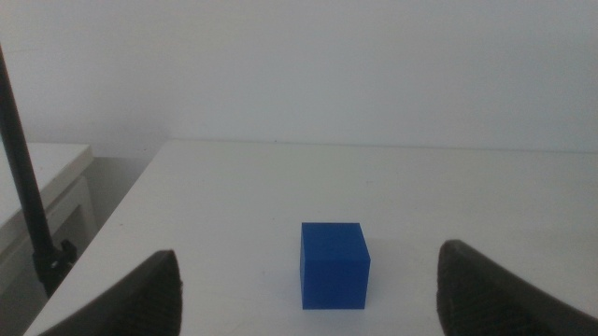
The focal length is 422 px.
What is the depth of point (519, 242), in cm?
43.3
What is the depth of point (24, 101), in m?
0.640
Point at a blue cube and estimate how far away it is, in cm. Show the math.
Position in the image: (334, 264)
Opposite edges: (335, 223), (335, 309)
Size in pixels = 309 - 223 = 86 px
True size ≈ 6.9 cm
Depth = focal length · true size / size in pixels = 422 · 6.9 / 86 = 33.9 cm
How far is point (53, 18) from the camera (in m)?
0.579
